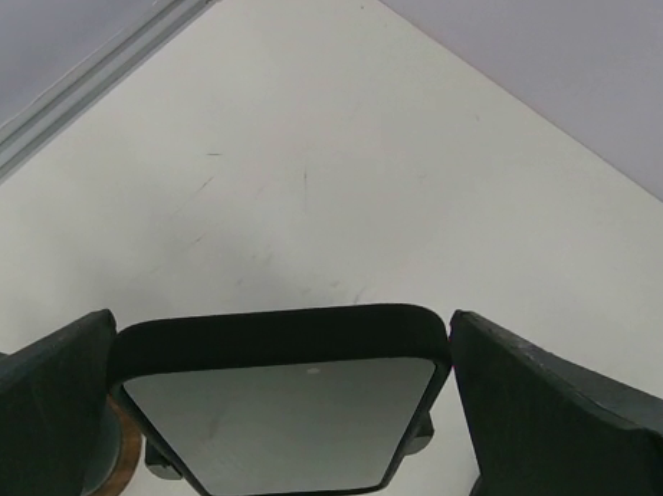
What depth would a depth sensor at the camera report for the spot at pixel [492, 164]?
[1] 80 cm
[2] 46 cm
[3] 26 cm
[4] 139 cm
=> 2
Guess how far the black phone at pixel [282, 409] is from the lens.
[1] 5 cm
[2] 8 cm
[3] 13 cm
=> 3
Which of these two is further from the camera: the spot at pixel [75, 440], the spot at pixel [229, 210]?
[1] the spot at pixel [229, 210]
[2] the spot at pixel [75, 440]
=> 1
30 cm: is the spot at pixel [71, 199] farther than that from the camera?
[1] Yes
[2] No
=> 1
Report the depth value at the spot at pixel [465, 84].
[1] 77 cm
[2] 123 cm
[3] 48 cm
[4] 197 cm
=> 3
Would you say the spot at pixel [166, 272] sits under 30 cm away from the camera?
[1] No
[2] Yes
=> 1
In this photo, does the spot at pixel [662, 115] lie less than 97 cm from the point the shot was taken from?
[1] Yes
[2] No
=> 1
